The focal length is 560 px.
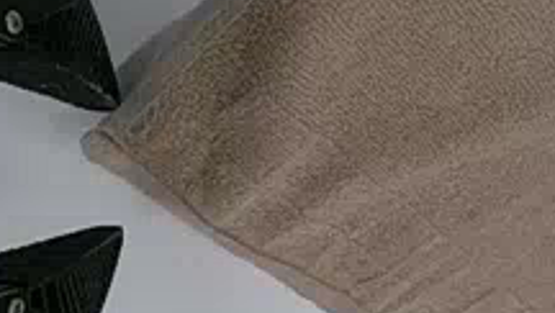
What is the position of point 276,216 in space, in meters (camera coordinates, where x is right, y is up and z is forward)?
(0.000, -0.027, 0.253)

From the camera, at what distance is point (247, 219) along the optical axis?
25.3 centimetres

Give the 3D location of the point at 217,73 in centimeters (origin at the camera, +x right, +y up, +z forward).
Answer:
(-2.3, 3.3, 22.0)

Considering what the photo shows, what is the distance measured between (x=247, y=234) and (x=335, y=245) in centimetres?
4.4

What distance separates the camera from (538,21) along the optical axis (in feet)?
0.71

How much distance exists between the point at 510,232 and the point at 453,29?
11.8 cm

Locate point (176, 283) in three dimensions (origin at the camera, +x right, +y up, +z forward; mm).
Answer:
(-49, -62, 273)

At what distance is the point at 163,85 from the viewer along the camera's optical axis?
0.734 feet

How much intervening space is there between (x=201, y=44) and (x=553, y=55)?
14.4 cm

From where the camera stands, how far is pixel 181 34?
21.9 centimetres

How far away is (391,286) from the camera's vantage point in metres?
0.29

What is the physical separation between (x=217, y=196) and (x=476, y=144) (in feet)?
0.38

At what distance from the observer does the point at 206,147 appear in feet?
0.77

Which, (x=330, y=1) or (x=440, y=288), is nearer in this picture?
(x=330, y=1)

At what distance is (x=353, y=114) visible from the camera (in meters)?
0.23

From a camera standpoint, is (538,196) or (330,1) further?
(538,196)

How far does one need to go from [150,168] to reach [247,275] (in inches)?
3.02

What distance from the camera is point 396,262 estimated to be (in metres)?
0.28

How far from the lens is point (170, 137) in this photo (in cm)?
23.3

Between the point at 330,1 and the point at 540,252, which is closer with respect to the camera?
the point at 330,1

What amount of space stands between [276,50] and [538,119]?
120 millimetres
